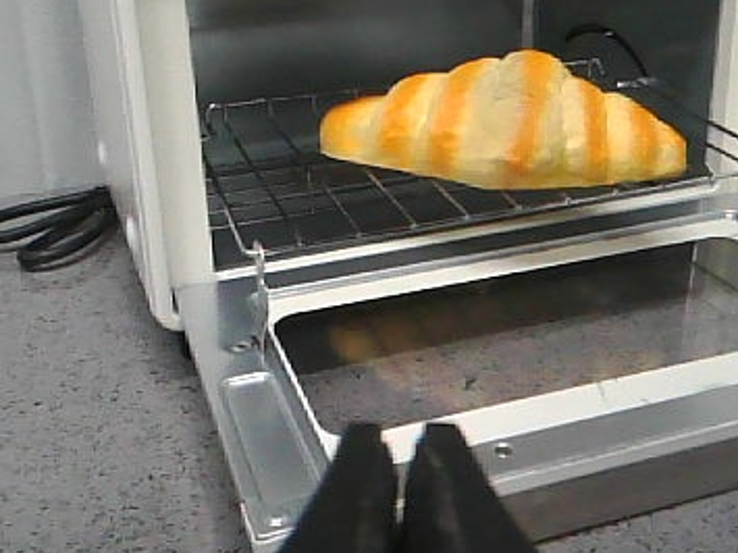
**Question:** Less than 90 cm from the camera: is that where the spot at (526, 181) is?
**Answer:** Yes.

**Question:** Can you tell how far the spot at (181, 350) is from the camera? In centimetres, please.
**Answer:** 46.1 cm.

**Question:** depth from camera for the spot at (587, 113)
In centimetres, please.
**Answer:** 40.9 cm.

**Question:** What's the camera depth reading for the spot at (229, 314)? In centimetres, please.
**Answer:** 40.8 cm.

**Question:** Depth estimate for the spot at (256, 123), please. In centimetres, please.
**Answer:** 60.4 cm.

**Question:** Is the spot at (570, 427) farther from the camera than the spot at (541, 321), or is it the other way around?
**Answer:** The spot at (541, 321).

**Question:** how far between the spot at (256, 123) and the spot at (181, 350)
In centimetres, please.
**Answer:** 19.0 cm.

